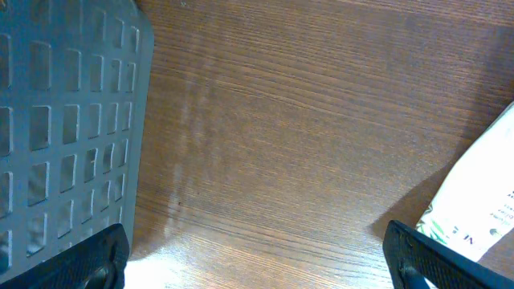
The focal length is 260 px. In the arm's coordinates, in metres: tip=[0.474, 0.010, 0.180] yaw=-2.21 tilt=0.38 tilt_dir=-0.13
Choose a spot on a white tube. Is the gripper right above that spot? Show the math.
White tube: at (467, 220)
Going straight down, the gripper lands at: (290, 154)
Gap right in the picture ≈ 0.174 m
Gap up in the picture ≈ -0.058 m
Picture right, in the arm's axes = (cos(yaw), sin(yaw)) = (cos(-2.21), sin(-2.21)) = (-0.597, -0.803)
Picture up, in the arm's axes = (-sin(yaw), cos(yaw)) = (0.803, -0.597)
Move = gap right × picture right + gap up × picture up = 0.174 × (-0.597, -0.803) + (-0.058) × (0.803, -0.597) = (-0.150, -0.105) m
Target = tip + move = (0.474, 0.010) + (-0.150, -0.105) = (0.324, -0.095) m
Distance to move = √((-0.150)² + (-0.105)²) = 0.183 m
Lined up (within 0.02 m)? 0.183 ≥ 0.02, so no
